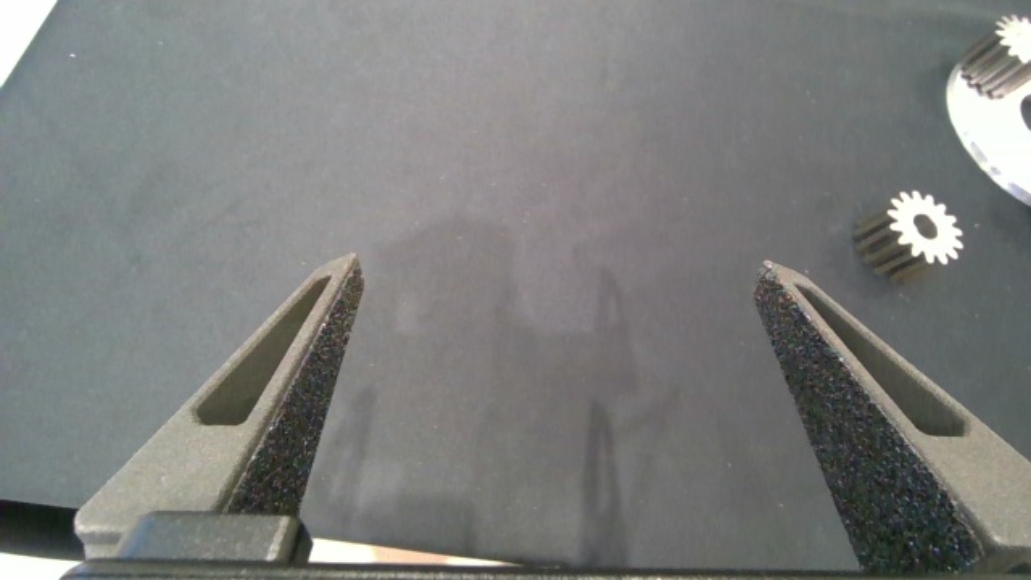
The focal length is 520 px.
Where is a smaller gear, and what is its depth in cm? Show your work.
Pixel: (907, 236)
Edge pixels: (892, 198), (921, 270)
Size in the image = sqrt((921 - 892)**2 + (270 - 198)**2) = 78 px
Actual size ~ 4.1 cm
Distance = focal length * actual size / size in the image = 520 * 4.1 / 78 = 27.3 cm
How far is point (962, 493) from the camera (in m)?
0.067
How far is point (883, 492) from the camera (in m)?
0.080
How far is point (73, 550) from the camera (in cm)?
17.9
